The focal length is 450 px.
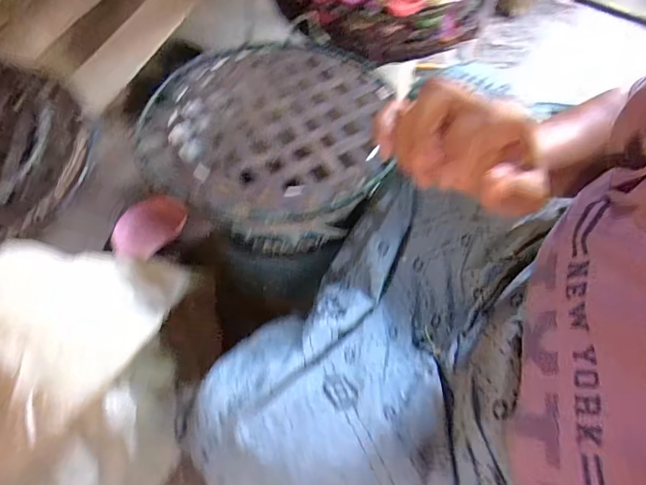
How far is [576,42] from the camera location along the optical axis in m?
1.39

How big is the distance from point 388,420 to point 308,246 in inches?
10.23

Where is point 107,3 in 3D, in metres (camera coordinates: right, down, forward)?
(-0.557, -0.617, 1.123)

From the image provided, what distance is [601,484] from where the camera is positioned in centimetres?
23.9

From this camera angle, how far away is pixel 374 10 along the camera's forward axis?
0.76 metres

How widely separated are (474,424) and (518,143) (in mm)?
286

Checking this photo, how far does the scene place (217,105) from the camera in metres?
0.64

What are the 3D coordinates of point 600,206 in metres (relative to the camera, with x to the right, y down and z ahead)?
(0.188, -0.025, 0.310)

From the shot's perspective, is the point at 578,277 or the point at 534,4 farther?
the point at 534,4

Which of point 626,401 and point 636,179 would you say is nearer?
point 626,401

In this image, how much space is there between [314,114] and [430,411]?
396 mm

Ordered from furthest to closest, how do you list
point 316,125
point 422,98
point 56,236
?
point 56,236 → point 316,125 → point 422,98

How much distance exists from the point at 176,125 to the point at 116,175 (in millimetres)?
379

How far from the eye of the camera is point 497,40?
1360 millimetres

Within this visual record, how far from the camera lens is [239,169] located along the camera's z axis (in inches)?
21.63

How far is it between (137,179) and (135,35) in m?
0.44

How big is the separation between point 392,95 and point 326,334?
1.133 ft

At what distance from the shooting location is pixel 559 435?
27.2 centimetres

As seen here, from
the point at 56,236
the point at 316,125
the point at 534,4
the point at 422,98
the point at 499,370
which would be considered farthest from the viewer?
the point at 534,4

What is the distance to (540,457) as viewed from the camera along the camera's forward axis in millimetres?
278

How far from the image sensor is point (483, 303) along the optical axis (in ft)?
1.74

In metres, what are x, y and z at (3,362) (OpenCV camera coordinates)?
(-0.298, 0.111, 0.423)

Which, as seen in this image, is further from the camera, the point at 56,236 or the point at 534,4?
the point at 534,4
